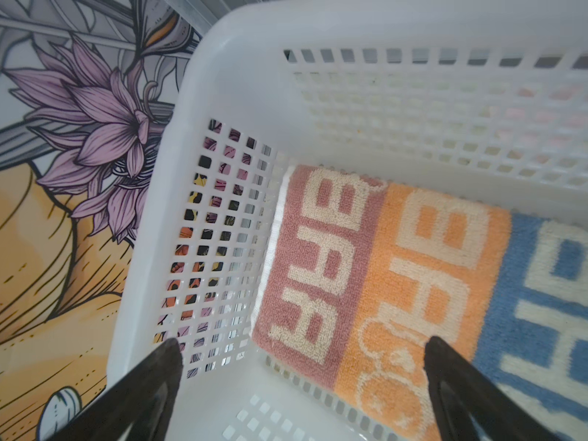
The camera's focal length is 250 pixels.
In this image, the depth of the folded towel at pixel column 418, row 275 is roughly 13.5 centimetres.
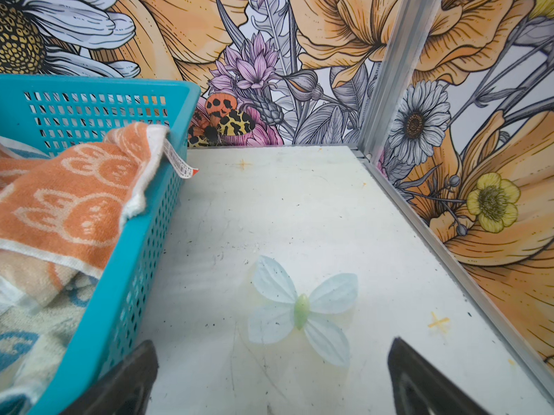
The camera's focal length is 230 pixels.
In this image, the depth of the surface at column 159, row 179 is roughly 14.7 centimetres.
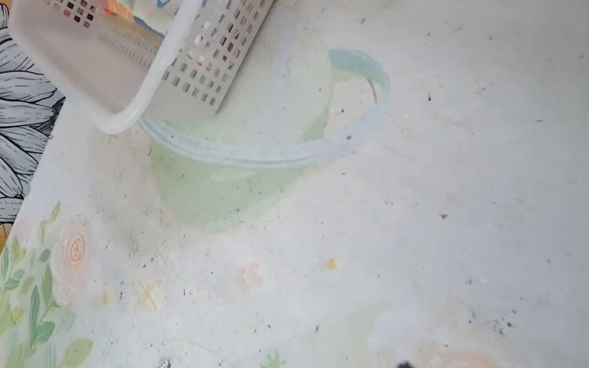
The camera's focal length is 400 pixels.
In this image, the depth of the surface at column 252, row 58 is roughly 33.8 centimetres.
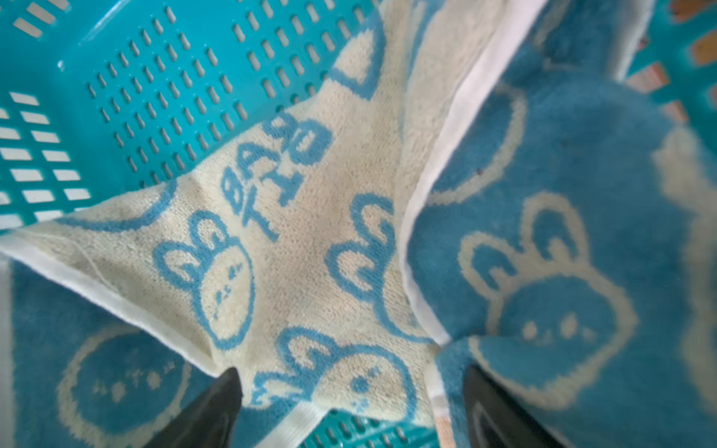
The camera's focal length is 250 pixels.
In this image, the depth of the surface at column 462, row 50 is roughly 6.0 centimetres.
